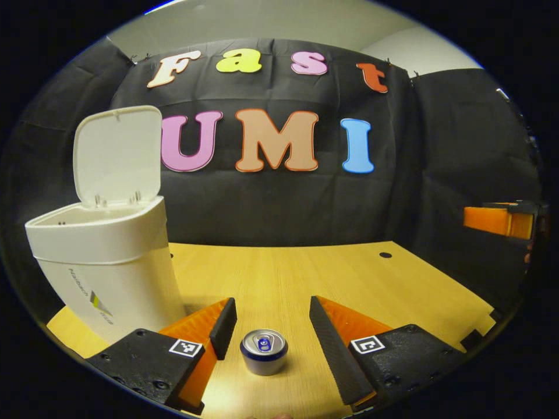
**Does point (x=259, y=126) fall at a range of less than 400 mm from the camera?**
nope

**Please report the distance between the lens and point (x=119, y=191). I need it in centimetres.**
That's 24.7 cm.

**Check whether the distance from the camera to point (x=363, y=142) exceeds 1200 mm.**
nope

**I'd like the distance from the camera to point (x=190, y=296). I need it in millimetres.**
Roughly 364 mm.

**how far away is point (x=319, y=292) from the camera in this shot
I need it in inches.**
Roughly 16.3 in from the viewpoint.

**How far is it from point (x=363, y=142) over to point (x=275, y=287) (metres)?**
approx 0.729 m

